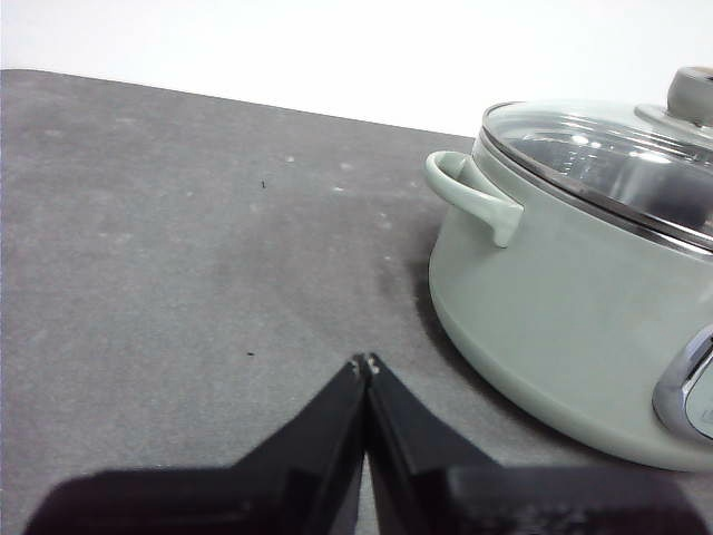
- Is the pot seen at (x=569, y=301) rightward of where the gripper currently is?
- Yep.
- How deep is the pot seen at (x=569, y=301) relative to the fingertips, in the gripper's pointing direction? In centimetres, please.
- Roughly 11.0cm ahead of the tips.
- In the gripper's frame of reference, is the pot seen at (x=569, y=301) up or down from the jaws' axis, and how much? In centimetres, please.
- You'd move 3.0cm down.
